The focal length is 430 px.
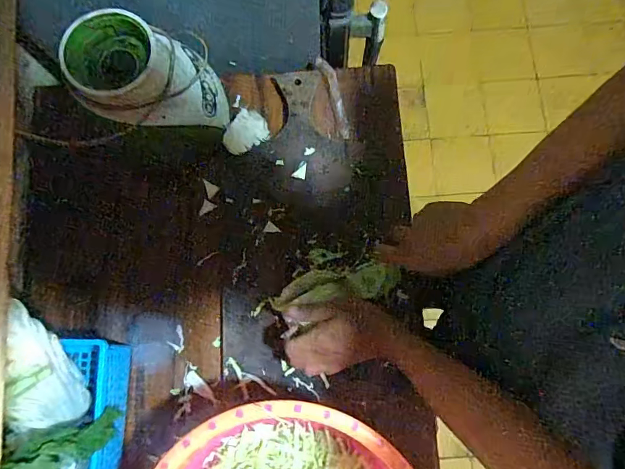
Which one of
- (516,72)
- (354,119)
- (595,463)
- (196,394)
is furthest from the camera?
(516,72)

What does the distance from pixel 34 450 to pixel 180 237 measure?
29.9 cm

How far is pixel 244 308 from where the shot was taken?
0.606m

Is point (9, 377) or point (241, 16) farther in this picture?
point (241, 16)

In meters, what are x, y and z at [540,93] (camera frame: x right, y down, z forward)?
(0.737, -0.457, 1.391)

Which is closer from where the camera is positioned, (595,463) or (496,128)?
(595,463)

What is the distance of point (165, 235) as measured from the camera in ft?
2.040

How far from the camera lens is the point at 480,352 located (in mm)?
422

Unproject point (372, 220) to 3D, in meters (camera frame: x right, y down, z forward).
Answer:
(0.086, -0.020, 0.620)

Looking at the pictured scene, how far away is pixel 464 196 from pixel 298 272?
90.7cm

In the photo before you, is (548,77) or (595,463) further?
(548,77)

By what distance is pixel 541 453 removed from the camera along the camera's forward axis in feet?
1.149

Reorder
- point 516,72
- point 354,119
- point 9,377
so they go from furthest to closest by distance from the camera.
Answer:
point 516,72 > point 354,119 > point 9,377

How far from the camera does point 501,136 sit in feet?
4.557

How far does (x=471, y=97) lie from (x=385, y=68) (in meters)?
0.868

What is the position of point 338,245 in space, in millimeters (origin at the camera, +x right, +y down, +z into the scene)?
(38, 16, 618)

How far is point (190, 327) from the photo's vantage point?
619 millimetres

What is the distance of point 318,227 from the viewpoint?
629 mm

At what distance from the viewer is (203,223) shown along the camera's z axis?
633 mm

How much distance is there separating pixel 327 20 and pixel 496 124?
1.014m

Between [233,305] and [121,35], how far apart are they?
1.212 feet

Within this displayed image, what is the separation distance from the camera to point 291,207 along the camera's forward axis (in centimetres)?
63.8

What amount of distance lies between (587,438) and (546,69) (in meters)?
1.312
